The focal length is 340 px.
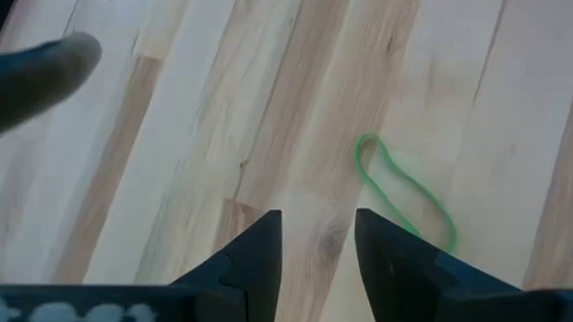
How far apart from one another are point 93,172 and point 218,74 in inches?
5.05

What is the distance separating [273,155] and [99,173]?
147 mm

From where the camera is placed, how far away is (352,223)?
0.191 meters

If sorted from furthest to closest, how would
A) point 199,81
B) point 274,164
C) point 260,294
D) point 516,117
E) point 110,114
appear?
point 110,114, point 199,81, point 274,164, point 516,117, point 260,294

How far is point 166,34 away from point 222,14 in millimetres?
52

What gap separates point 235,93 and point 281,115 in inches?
1.59

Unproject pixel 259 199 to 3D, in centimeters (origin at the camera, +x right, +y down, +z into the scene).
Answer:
(-1.7, 2.5, 21.3)

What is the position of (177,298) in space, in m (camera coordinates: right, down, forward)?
(-0.011, 0.015, 0.035)

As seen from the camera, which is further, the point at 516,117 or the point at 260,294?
the point at 516,117

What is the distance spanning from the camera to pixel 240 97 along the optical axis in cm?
23.3

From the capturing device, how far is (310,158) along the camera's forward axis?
20.7 centimetres

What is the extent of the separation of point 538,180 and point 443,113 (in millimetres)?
57

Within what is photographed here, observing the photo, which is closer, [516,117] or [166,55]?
[516,117]

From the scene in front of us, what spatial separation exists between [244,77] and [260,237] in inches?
6.83

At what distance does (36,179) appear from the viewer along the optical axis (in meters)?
0.286

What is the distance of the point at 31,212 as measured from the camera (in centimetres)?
28.0

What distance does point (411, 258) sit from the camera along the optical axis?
7.1 centimetres

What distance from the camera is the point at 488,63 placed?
18.3 cm

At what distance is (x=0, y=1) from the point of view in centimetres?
34.9

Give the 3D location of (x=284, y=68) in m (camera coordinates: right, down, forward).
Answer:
(-0.001, -0.062, 0.226)

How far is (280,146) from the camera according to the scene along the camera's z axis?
216 mm

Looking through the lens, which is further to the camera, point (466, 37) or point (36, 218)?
point (36, 218)

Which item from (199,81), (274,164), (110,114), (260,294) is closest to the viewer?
(260,294)
